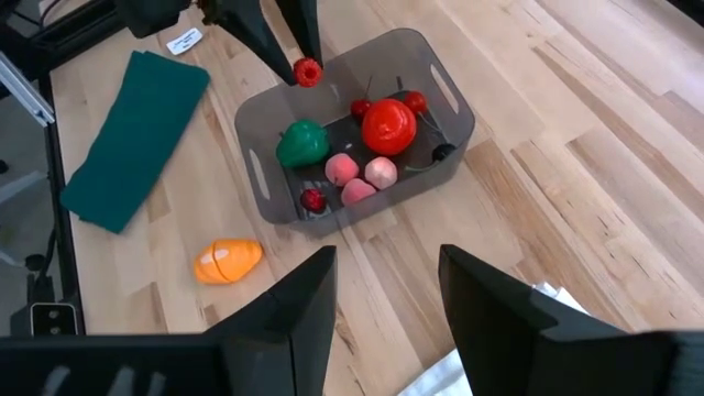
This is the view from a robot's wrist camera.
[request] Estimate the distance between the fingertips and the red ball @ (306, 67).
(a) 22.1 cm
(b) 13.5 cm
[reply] a
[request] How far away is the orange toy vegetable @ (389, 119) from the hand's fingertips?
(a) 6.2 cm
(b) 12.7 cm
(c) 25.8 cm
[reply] c
